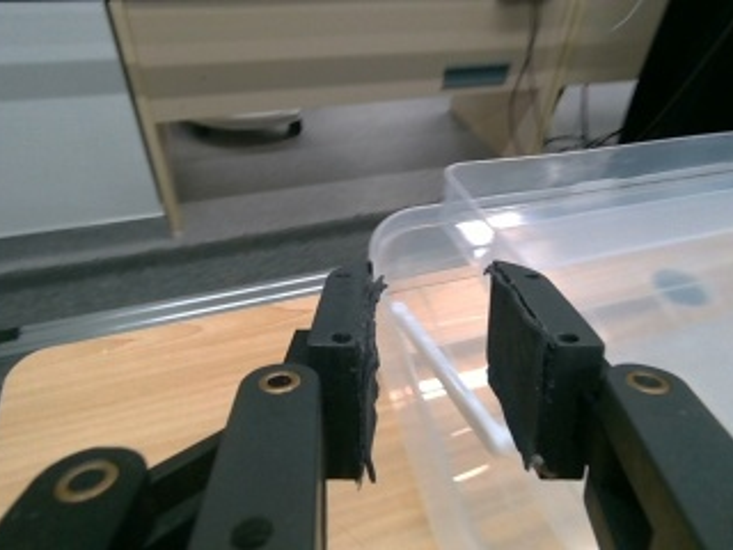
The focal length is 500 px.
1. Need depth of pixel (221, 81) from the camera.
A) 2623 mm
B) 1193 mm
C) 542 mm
B
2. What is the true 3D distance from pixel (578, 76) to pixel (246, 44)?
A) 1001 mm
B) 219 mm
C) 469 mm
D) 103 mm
A
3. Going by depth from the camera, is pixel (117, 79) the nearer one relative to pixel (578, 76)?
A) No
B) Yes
B
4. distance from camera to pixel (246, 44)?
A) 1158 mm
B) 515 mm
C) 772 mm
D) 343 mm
A
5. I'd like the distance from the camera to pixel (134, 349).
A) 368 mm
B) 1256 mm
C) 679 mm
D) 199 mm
A
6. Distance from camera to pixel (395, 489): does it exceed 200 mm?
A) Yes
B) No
A
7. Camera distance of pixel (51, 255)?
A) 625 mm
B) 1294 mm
B
